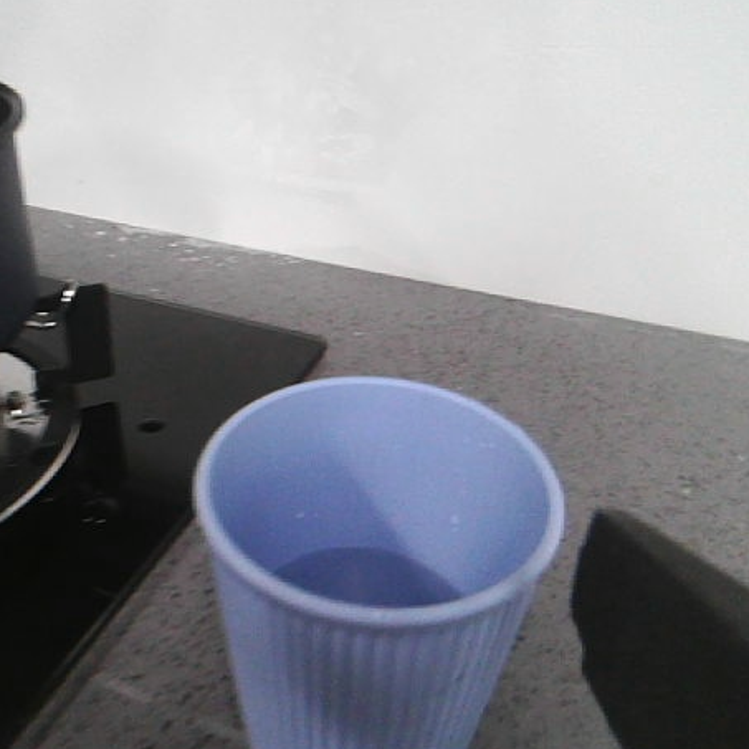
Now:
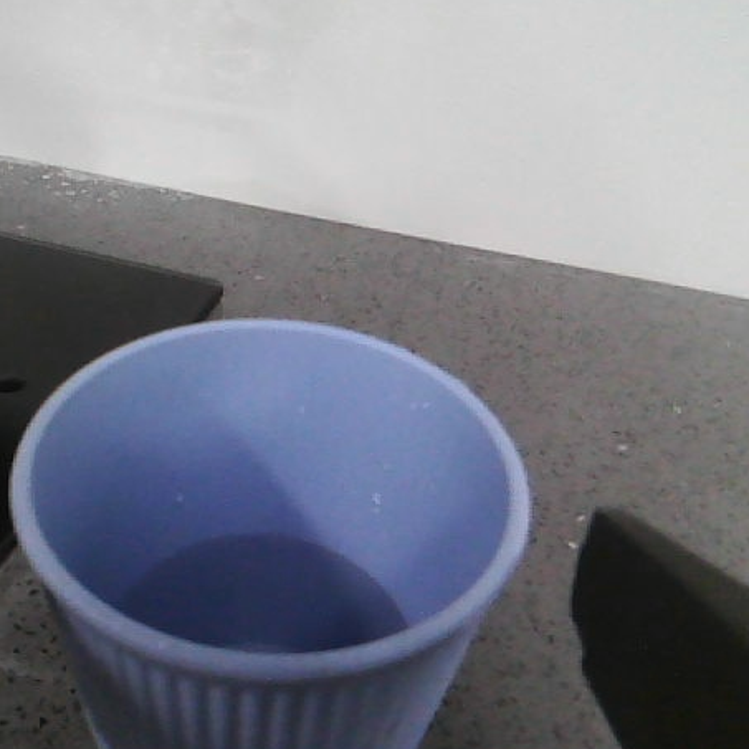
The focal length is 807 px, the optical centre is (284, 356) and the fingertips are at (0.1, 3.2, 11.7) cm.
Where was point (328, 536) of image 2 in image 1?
[415, 550]
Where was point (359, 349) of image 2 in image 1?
[440, 401]
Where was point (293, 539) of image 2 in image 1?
[388, 552]
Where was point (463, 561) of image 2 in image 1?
[516, 565]
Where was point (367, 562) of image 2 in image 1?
[446, 571]
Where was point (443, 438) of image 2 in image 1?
[504, 471]
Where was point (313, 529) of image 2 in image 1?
[404, 544]
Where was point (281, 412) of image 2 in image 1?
[379, 450]
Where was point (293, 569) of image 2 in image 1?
[388, 575]
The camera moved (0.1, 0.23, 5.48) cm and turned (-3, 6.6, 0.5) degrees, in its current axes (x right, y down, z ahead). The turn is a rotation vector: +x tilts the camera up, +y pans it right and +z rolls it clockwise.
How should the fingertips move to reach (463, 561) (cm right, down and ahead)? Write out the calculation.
Same point in image 1: (516, 565)
Lens distortion: small
Corrected for the turn = (516, 565) rotated by (3, -6.6, -0.5) degrees = (418, 514)
Shift in y = 514 - 561 = -47 px
Pixels from centre = 514 - 356 = 158 px
Depth = (focal length * move down - pixels from centre * move ahead) / shift = (807 * 0.23 - 158 * 5.48) / (-47) = (185.61 - 865.84) / (-47) = -680.23 / (-47) = 14.5 cm
Right of the camera = (x - centre x) * depth / focal length = (463 - 284) * 14.5 / 807 = 3.2 cm
Down from the camera = (y - centre y) * depth / focal length = (561 - 356) * 14.5 / 807 = 3.7 cm
From the fingertips = (right, down, depth) - fingertips = (3.2, 3.7, 14.5) - (0.1, 3.2, 11.7) = (3.1, 0.5, 2.8) cm
Between the fingers? no
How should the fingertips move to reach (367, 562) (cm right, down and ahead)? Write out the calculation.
Same point in image 1: (446, 571)
Lens distortion: small
Corrected for the turn = (446, 571) rotated by (3, -6.6, -0.5) degrees = (351, 522)
Shift in y = 522 - 562 = -40 px
Pixels from centre = 522 - 356 = 166 px
Depth = (focal length * move down - pixels from centre * move ahead) / shift = (807 * 0.23 - 166 * 5.48) / (-40) = (185.61 - 909.68) / (-40) = -724.07 / (-40) = 18.1 cm
Right of the camera = (x - centre x) * depth / focal length = (367 - 284) * 18.1 / 807 = 1.9 cm
Down from the camera = (y - centre y) * depth / focal length = (562 - 356) * 18.1 / 807 = 4.6 cm
From the fingertips = (right, down, depth) - fingertips = (1.9, 4.6, 18.1) - (0.1, 3.2, 11.7) = (1.8, 1.4, 6.4) cm
Between the fingers? no
